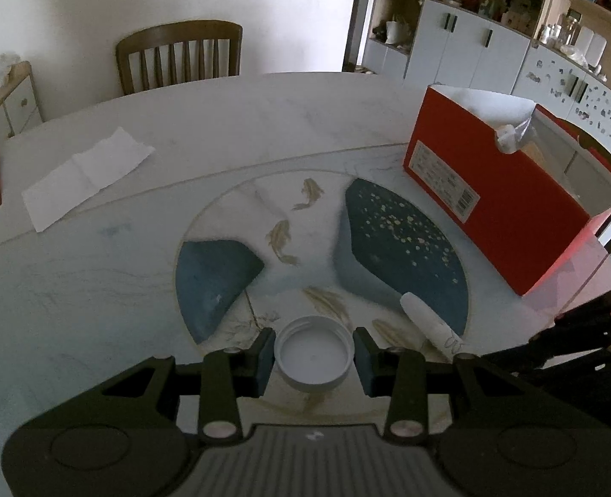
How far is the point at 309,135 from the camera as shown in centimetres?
39.2

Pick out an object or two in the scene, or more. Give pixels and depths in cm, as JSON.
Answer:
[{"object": "white paper sheet", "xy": [86, 171], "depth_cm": 31.1}, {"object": "wooden chair", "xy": [181, 55], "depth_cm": 95.5}, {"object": "round table", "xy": [232, 116], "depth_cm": 41.0}, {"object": "white round lid", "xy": [314, 361], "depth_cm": 14.6}, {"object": "open red box", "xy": [500, 188], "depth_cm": 24.7}, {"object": "painted fish disc", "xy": [321, 248], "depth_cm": 26.7}]

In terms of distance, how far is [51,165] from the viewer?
0.318 meters

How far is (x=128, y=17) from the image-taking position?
0.752m

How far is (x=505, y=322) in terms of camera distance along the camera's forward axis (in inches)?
9.18

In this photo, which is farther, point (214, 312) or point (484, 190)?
point (484, 190)

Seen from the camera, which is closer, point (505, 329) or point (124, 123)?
point (505, 329)

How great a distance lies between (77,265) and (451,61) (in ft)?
8.351

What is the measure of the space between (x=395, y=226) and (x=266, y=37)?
1.142 m

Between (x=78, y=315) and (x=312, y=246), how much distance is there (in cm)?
20.3

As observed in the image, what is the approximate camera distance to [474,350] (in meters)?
0.214

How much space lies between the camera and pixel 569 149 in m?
0.350

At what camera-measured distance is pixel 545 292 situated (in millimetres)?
260

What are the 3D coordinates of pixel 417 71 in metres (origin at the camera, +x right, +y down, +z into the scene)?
(0.920, -1.478, 2.251)

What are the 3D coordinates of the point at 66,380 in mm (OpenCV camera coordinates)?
(-170, 91, 164)

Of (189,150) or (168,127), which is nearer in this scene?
(189,150)

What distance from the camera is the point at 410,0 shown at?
84.26 inches

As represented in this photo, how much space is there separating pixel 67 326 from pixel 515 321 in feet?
1.229
